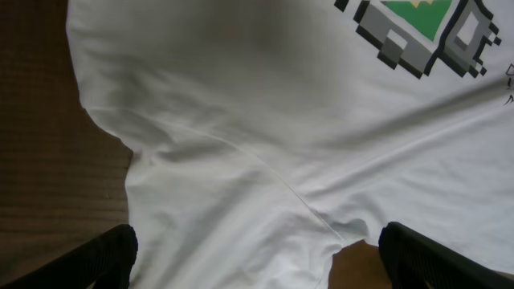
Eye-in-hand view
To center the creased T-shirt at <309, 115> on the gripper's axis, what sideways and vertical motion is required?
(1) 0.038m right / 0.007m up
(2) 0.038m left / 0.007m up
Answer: 1
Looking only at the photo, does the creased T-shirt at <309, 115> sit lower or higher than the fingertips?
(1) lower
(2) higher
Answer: 2
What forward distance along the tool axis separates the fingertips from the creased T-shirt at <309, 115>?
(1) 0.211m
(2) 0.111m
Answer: 2
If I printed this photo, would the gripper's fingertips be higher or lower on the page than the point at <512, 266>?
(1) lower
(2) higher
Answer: 2
